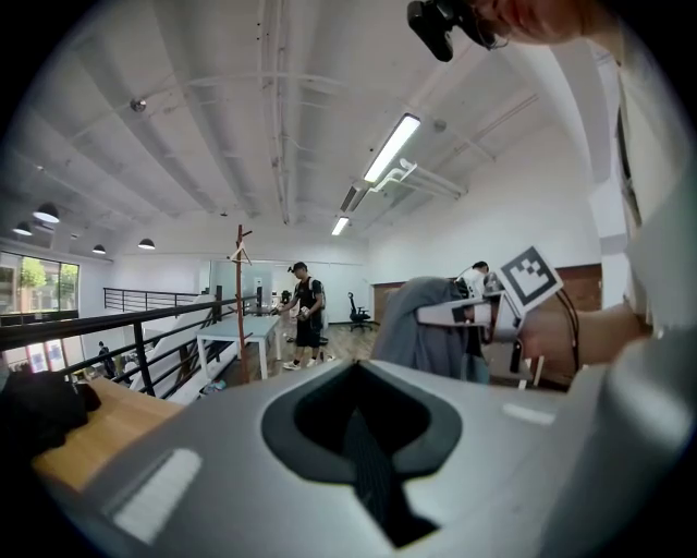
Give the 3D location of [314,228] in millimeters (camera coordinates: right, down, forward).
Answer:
(-1354, -1725, 5407)

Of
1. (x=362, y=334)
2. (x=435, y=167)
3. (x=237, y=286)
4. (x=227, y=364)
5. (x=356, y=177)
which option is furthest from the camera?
(x=362, y=334)

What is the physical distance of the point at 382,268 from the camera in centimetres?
493.3

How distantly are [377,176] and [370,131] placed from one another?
684 mm

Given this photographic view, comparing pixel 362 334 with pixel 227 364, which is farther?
pixel 362 334

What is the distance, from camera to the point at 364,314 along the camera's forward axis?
459.0 cm

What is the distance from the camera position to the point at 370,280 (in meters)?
5.69

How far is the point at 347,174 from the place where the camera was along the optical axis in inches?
116.24

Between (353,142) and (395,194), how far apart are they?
4.740ft

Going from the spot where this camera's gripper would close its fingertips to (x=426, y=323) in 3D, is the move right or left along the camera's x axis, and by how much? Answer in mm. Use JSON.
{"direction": "right", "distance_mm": 89}

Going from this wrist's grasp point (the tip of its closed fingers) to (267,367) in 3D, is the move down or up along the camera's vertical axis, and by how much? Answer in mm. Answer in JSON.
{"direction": "down", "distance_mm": 1323}

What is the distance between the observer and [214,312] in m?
2.01

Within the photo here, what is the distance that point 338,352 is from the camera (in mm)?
3099

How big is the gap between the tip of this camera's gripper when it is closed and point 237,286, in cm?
136.4

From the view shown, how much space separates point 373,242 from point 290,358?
4416mm

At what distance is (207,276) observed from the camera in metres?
4.35

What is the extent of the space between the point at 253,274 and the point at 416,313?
19.535ft

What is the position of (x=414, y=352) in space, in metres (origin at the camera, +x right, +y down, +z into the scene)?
(0.082, 0.100, 0.204)

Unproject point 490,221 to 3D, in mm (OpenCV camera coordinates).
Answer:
(1966, -819, 1895)

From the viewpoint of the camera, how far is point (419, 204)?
338.7cm

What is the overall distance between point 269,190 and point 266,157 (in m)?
1.19

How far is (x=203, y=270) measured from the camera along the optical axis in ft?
14.05

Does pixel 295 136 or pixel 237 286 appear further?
pixel 295 136

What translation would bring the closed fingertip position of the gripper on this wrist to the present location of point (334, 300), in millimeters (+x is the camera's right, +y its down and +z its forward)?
(-646, 679, 5381)

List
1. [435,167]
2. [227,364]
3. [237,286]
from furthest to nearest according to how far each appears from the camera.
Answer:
[435,167]
[227,364]
[237,286]

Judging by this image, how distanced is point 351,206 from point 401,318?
3.22 m

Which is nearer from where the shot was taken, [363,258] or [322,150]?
[322,150]
